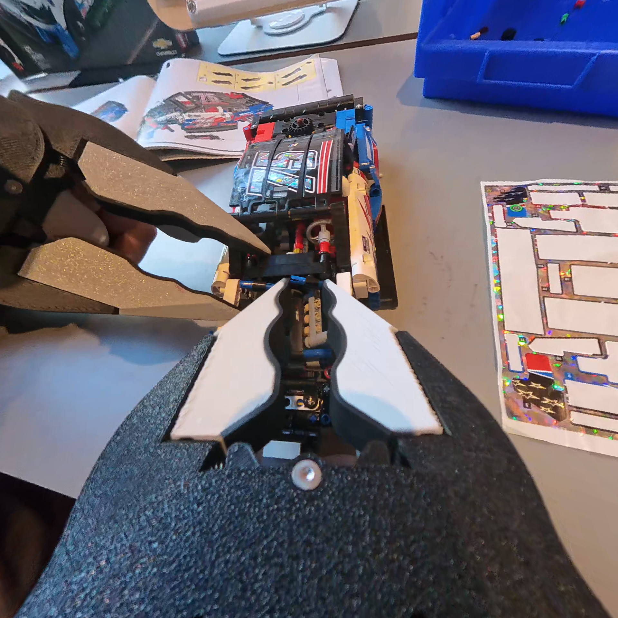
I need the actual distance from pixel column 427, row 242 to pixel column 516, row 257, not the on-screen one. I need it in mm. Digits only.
61
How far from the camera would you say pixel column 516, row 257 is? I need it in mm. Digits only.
188
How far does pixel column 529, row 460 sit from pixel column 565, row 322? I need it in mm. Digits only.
88
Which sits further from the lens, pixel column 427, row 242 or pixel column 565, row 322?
pixel column 427, row 242
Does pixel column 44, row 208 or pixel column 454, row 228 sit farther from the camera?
pixel column 454, row 228
